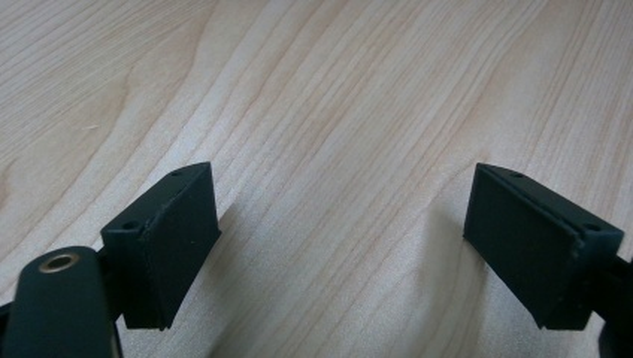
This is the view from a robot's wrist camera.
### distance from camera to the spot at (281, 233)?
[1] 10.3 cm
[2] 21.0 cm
[1] 10.3 cm

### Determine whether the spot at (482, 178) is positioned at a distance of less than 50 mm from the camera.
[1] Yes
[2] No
[2] No

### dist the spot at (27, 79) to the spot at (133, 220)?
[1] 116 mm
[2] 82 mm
[1] 116 mm

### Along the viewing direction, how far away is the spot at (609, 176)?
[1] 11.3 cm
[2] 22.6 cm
[1] 11.3 cm

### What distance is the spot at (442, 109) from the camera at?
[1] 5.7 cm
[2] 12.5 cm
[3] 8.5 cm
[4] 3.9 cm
[2] 12.5 cm

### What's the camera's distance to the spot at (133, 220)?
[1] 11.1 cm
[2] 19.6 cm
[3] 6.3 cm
[3] 6.3 cm

